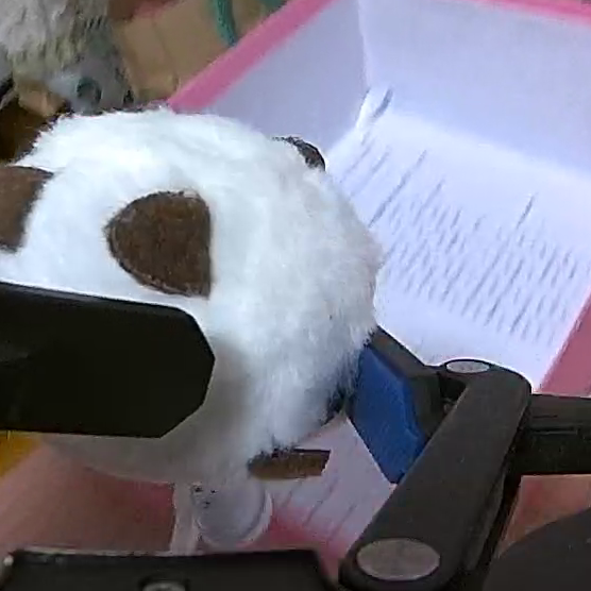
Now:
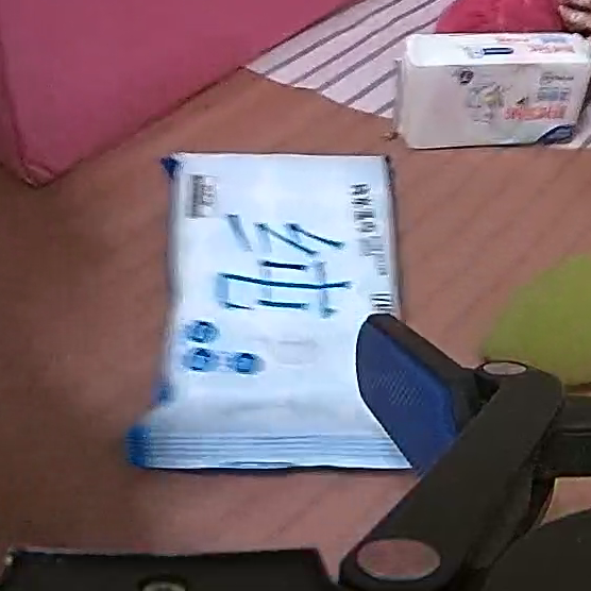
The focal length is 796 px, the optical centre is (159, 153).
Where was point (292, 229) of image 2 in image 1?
out of view
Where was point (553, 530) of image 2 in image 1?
on the gripper
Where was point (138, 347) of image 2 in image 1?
out of view
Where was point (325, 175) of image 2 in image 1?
out of view
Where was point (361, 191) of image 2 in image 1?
out of view
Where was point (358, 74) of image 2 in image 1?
out of view
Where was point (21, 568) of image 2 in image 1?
on the gripper
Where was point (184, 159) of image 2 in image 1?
out of view
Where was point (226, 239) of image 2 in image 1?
out of view
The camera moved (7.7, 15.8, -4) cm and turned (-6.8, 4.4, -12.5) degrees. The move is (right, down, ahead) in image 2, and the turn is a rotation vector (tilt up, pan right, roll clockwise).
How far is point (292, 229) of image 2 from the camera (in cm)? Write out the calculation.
In image 1: out of view, so can't triangulate
Estimated depth ~ 24.9 cm
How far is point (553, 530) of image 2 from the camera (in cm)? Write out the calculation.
In image 1: it moves with the camera, so can't triangulate
Estimated depth ~ 5.6 cm
